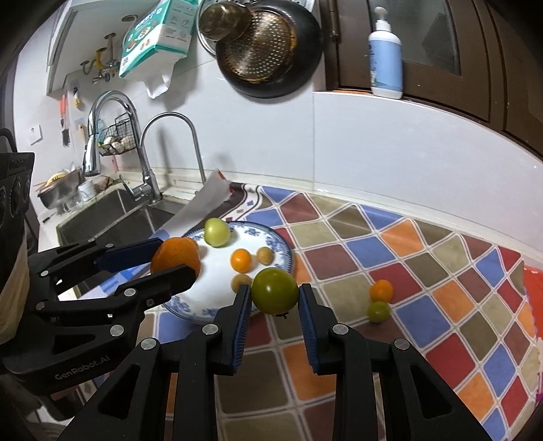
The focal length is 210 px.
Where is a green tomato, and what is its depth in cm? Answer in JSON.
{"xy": [275, 289], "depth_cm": 11.1}
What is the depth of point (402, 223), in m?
0.333
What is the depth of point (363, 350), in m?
0.063
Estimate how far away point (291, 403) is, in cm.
15.6
